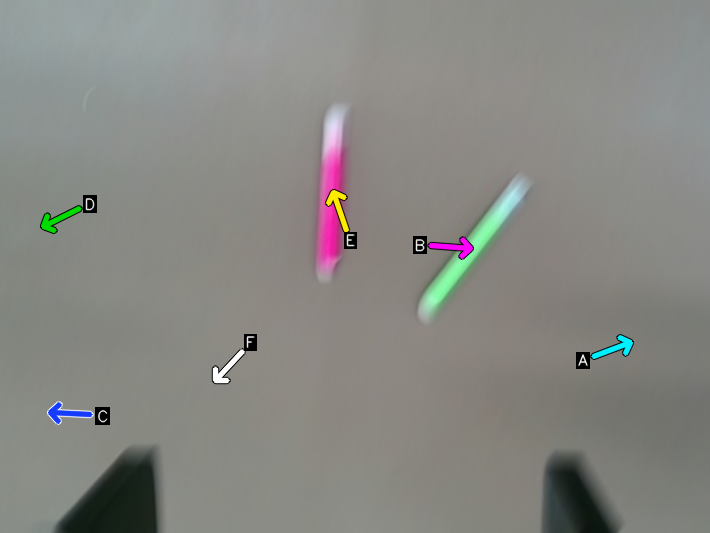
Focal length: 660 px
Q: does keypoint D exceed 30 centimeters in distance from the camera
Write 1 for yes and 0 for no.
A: 1
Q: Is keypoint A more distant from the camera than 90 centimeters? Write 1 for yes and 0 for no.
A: 0
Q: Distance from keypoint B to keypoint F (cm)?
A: 25.6 centimeters
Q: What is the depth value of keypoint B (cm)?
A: 54.6 centimeters
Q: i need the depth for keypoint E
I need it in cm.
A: 55.0 centimeters
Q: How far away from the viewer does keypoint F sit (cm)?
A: 60.6 centimeters
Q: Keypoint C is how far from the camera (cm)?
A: 63.0 centimeters
